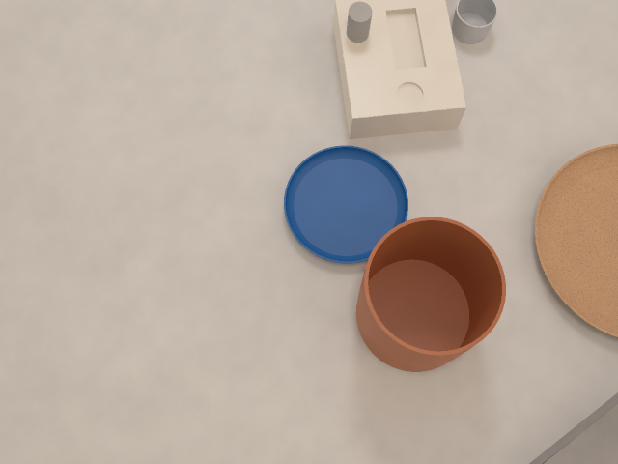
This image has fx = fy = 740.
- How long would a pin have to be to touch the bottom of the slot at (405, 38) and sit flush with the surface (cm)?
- 1.0 cm
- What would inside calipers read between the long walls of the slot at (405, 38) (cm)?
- 3.7 cm
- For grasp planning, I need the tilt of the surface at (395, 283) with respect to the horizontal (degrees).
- 0°
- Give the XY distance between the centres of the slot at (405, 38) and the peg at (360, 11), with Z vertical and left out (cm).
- 5.8 cm
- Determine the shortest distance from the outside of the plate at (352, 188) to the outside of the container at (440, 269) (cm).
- 1.0 cm
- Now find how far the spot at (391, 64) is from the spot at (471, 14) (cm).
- 16.4 cm
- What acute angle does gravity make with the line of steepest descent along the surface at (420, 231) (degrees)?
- 0°
